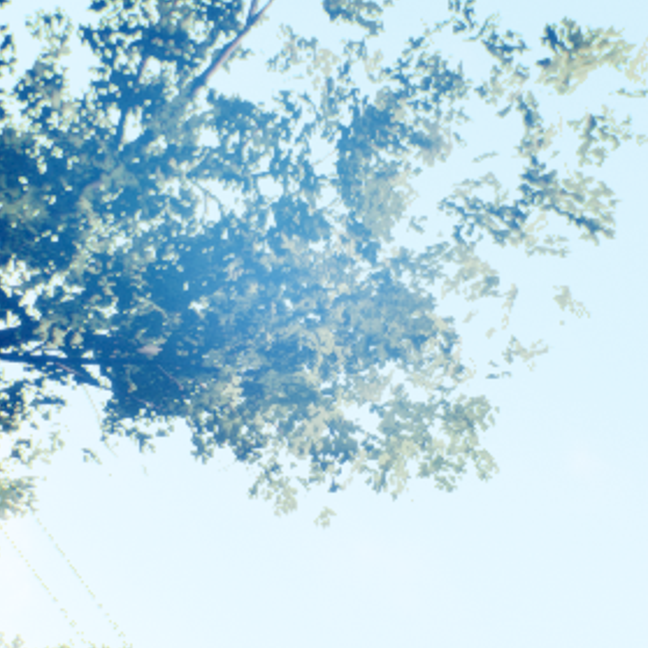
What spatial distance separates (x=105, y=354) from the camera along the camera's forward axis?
15964mm

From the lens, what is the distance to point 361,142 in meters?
12.9

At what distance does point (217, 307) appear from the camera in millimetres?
13821

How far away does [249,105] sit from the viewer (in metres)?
12.0

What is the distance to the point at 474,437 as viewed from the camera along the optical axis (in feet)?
57.4

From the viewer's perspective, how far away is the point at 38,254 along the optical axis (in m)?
10.9

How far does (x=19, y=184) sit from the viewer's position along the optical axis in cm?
902

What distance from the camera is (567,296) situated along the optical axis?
11.7 meters
